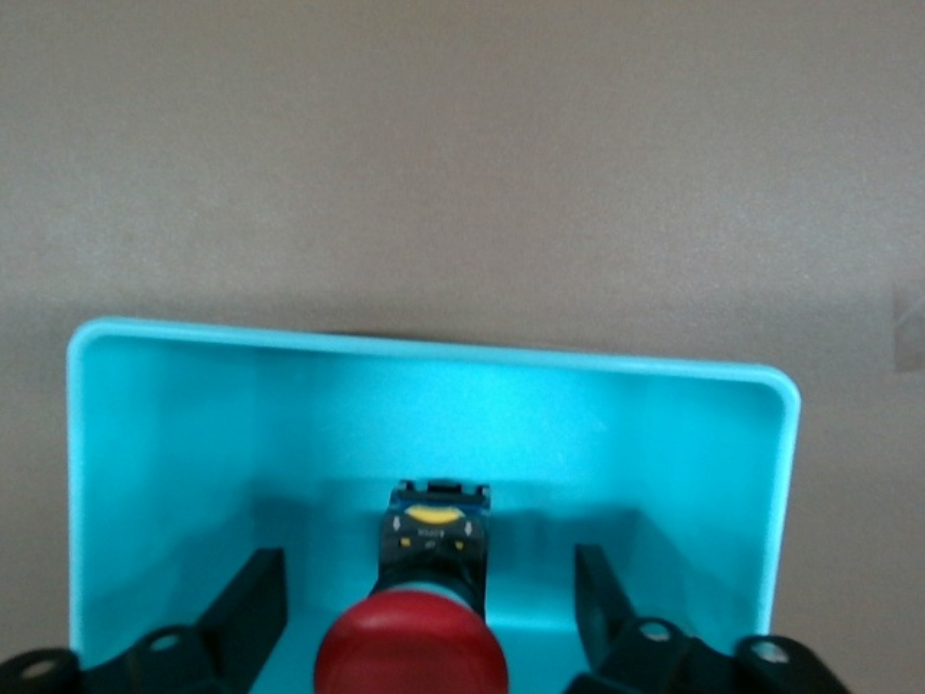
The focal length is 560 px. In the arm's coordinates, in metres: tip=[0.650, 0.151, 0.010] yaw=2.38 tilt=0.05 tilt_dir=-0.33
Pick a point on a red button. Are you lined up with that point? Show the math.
Red button: pixel (411, 652)
Spot straight below the gripper: (438, 534)
Offset right in the picture ~ 0.003 m
Offset up in the picture ~ 0.013 m (measured in the arm's xy plane; from this camera angle, the point appears below the landing spot)
Picture right, in the arm's axes = (cos(yaw), sin(yaw)) = (cos(2.38), sin(2.38)) = (-0.724, 0.690)
Picture up, in the arm's axes = (-sin(yaw), cos(yaw)) = (-0.690, -0.724)
Move = offset right * picture right + offset up * picture up = 0.003 * (-0.724, 0.690) + 0.013 * (-0.690, -0.724) = (-0.011, -0.007) m
Goal = tip + move = (0.650, 0.151) + (-0.011, -0.007) = (0.639, 0.144) m
Length of the move = sqrt((-0.011)**2 + (-0.007)**2) = 0.013 m
Lined up (within 0.02 m)? 0.013 < 0.02, so yes
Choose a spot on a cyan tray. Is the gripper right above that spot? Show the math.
Cyan tray: pixel (161, 433)
Spot straight below the gripper: (438, 534)
Offset right in the picture ~ -0.061 m
Offset up in the picture ~ 0.047 m
Picture right, in the arm's axes = (cos(yaw), sin(yaw)) = (cos(2.38), sin(2.38)) = (-0.724, 0.690)
Picture up, in the arm's axes = (-sin(yaw), cos(yaw)) = (-0.690, -0.724)
Move = offset right * picture right + offset up * picture up = -0.061 * (-0.724, 0.690) + 0.047 * (-0.690, -0.724) = (0.012, -0.076) m
Goal = tip + move = (0.650, 0.151) + (0.012, -0.076) = (0.662, 0.075) m
Length of the move = sqrt(0.012**2 + (-0.076)**2) = 0.077 m
Lined up (within 0.02 m)? 0.077 >= 0.02, so no
